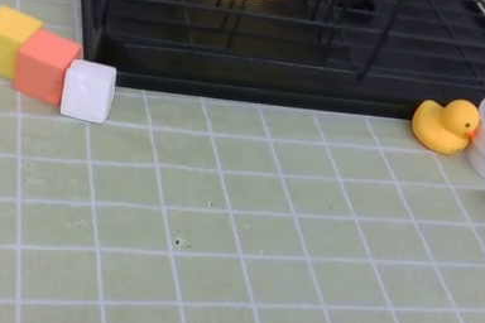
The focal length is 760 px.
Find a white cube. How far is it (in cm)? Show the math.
Pixel: (89, 87)
Opposite edges: (82, 118), (94, 63)
Apparent size = √((94 - 82)² + (118 - 63)²) = 56 px
True size ≈ 4.0 cm
Distance = focal length · true size / apparent size = 760 · 4.0 / 56 = 54.3 cm
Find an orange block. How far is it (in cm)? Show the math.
Pixel: (47, 53)
Opposite edges: (30, 95), (58, 35)
Apparent size = √((58 - 30)² + (95 - 35)²) = 66 px
True size ≈ 4.7 cm
Distance = focal length · true size / apparent size = 760 · 4.7 / 66 = 54.1 cm
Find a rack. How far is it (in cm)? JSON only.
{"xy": [336, 57], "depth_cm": 65.5}
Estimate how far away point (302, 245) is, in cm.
52.1
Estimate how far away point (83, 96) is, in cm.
54.0
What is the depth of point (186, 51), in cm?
58.6
